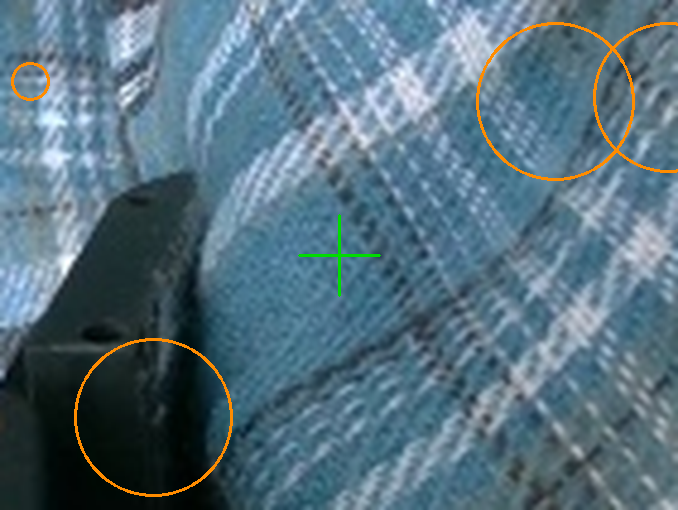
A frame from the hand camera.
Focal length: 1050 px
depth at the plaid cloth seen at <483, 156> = 80 mm
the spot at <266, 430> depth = 80 mm
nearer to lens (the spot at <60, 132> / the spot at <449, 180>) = the spot at <449, 180>
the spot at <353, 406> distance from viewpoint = 77 mm
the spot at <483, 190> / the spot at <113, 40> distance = 75 mm
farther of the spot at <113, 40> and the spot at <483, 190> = the spot at <113, 40>
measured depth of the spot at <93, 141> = 138 mm
